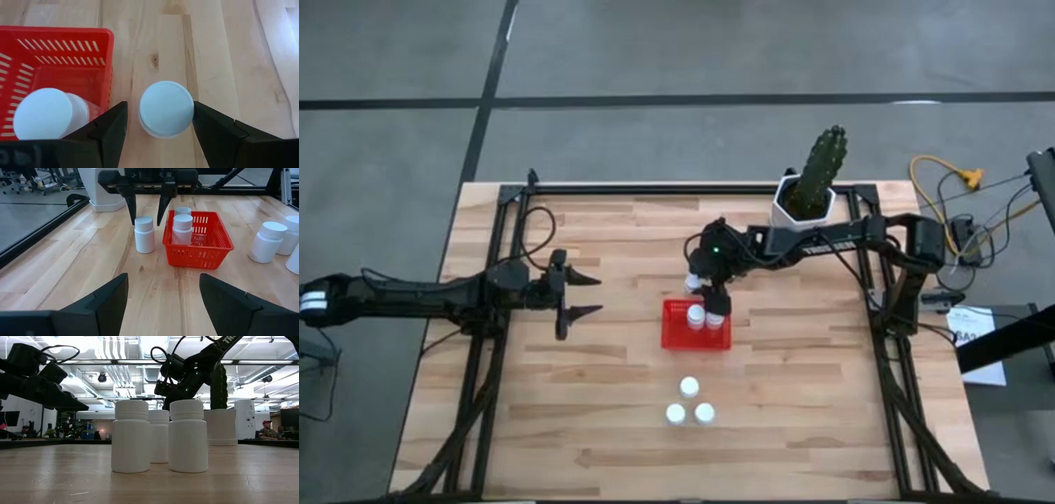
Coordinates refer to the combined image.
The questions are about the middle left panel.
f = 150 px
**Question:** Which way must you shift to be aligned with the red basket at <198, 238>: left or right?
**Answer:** right

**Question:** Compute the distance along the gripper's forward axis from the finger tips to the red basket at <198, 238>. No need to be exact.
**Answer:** 25 cm

